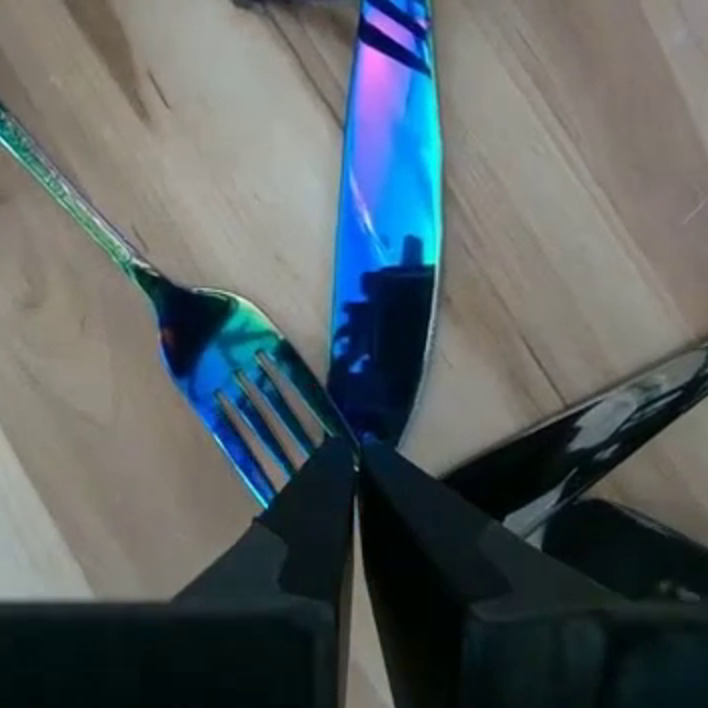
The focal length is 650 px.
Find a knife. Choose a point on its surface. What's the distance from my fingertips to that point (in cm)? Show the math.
Where the fingertips would meet: pixel (362, 467), depth ≈ 10.9 cm
Knife: pixel (391, 179), depth ≈ 12.6 cm
Forward = object depth − fingertip depth = 12.6 − 10.9 = 1.7 cm
Right of the fingertips ≈ 0.7 cm
Down from the fingertips ≈ -5.3 cm
Total distance = √(forward² + right² + down²) = √(1.7² + 0.7² + (-5.3)²) = 5.6 cm
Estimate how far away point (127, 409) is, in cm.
13.8
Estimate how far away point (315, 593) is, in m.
0.059
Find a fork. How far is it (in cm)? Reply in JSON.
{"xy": [231, 357], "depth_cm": 13.3}
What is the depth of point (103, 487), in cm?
13.9
